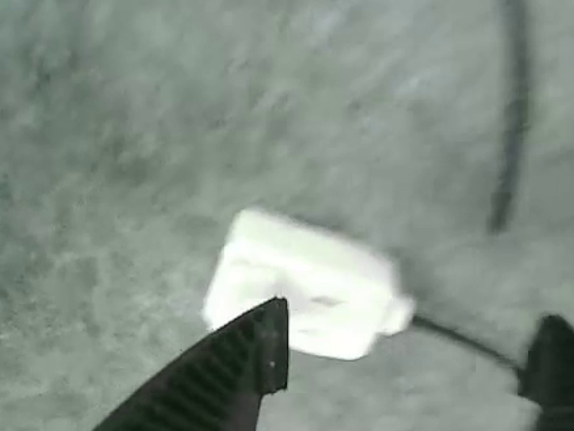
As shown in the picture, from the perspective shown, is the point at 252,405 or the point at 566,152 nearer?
the point at 252,405

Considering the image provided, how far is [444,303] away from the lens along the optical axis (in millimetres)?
180

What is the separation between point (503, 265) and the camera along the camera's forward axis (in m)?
0.173

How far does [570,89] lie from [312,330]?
96mm

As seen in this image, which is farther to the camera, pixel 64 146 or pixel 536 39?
pixel 64 146

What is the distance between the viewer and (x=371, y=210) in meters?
0.169

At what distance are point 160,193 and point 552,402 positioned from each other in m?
0.117

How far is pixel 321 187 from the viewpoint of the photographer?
0.167 m

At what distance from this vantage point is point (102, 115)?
164 mm

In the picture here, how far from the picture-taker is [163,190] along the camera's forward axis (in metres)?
0.172

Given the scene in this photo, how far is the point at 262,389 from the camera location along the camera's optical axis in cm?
11.9

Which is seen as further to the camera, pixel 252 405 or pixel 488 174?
pixel 488 174

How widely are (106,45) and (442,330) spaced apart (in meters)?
0.127

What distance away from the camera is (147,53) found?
155 mm

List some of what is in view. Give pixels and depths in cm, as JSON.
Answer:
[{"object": "socket", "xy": [302, 284], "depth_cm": 16.1}]

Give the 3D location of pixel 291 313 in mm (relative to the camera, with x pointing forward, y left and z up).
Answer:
(165, -1, -27)

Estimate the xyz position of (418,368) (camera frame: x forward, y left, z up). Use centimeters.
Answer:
(19.2, -4.3, -5.1)

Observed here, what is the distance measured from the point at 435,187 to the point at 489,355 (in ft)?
0.206
